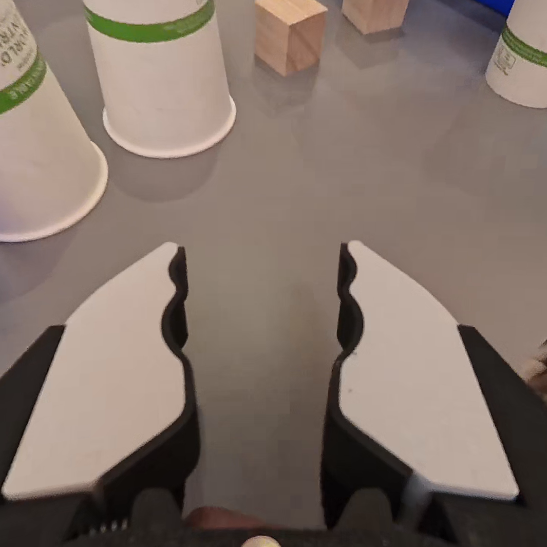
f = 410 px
Depth to the point at <207, 61>, please. (Unit: centimetres) Digits only.
=> 23.8
Which is closest to the camera between the point at <178, 159> and the point at <172, 275>?
=> point at <172, 275>
Find which of the point at <438, 148> and the point at <132, 402> lies farther from the camera.
=> point at <438, 148>
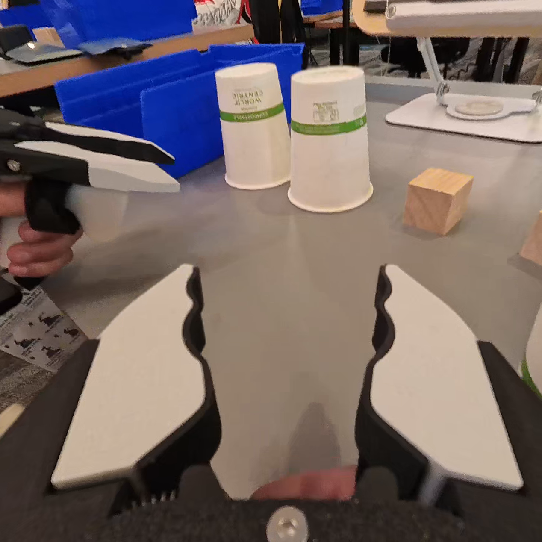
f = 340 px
Depth to the point at <185, 457>, please. (Unit: centimetres) Digits only.
=> 6.8
Which is closest to the camera between the point at <86, 489> and the point at <309, 1>?
=> point at <86, 489>
Find which of the point at <136, 123> and the point at <1, 53> lies farther from the camera.
=> point at <1, 53>
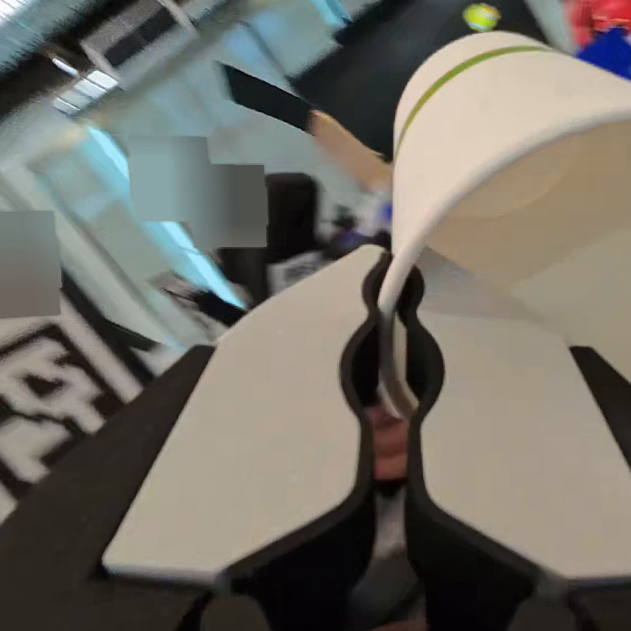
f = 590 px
Depth to the point at <615, 630>, please. (Unit: centimetres) Digits only.
=> 5.6
Which is closest to the camera between the point at <259, 309> and the point at <388, 77>?
=> point at <259, 309>
Find which of the point at <388, 318> and the point at <467, 13> lies farther from the camera.
=> point at <467, 13>
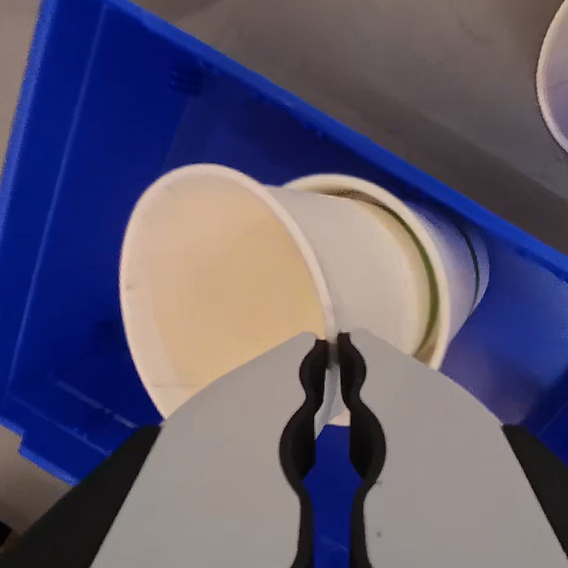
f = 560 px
Depth to the point at <495, 530>, please. (Unit: centimetres) Digits only.
=> 6.8
